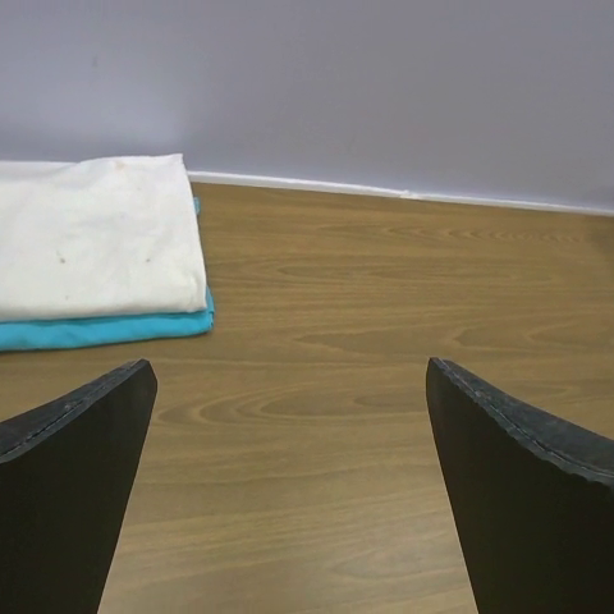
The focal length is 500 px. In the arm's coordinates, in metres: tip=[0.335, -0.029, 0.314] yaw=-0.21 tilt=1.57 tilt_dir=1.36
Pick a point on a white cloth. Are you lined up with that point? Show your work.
White cloth: at (3, 242)
Going straight down, the gripper lands at: (211, 577)
Error right in the image ≈ -0.221 m
Error up in the image ≈ 0.250 m
Image right, in the arm's axes = (cos(yaw), sin(yaw)) = (cos(-0.21), sin(-0.21)) = (0.978, -0.208)
Image up, in the arm's axes = (-sin(yaw), cos(yaw)) = (0.208, 0.978)
Move = error right * image right + error up * image up = -0.221 * (0.978, -0.208) + 0.250 * (0.208, 0.978) = (-0.164, 0.290) m
Goal = tip + move = (0.335, -0.029) + (-0.164, 0.290) = (0.171, 0.261) m
Distance to move = sqrt((-0.164)^2 + 0.290^2) = 0.333 m
Lined up (within 0.02 m)? 0.333 >= 0.02, so no
